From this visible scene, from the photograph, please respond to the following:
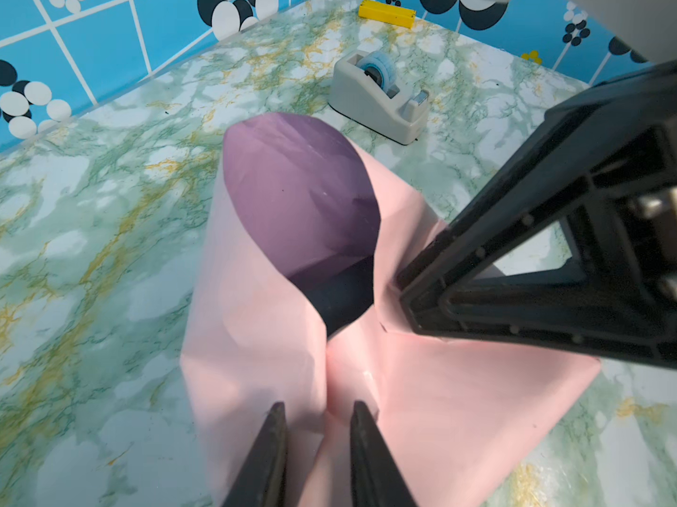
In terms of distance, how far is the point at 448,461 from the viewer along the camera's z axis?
100mm

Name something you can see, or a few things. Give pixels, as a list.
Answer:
- gift box (340, 297)

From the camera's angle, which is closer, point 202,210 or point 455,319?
point 455,319

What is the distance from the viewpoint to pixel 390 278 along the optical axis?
123mm

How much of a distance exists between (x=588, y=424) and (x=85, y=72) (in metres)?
0.59

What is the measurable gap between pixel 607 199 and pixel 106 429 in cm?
27.5

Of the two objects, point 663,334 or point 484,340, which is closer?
point 663,334

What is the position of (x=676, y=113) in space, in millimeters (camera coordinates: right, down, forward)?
(67, -26, 68)

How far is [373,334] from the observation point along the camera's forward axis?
11.3 cm

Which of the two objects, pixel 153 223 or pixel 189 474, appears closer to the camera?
pixel 189 474

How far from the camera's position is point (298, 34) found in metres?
0.48

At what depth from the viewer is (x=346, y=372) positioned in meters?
0.10

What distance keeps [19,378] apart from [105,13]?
38.1 cm

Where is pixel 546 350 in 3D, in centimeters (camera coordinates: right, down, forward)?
(7.1, 3.1, 11.8)

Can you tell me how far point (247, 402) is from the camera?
3.97 inches

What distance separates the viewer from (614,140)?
2.90 inches

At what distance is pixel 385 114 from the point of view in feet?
1.16

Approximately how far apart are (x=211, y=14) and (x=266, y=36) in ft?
0.29
